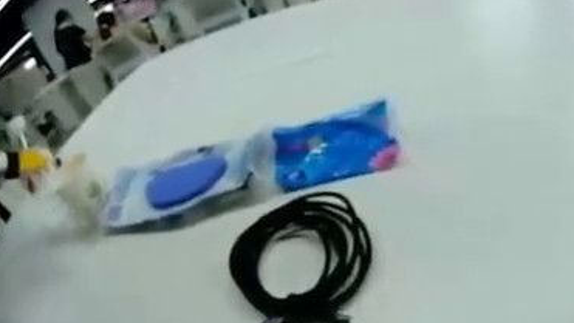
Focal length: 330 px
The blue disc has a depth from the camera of 0.378 metres.
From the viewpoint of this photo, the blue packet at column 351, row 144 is 0.316 metres away.
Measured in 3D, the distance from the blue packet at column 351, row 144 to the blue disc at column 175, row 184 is 0.205 metres.
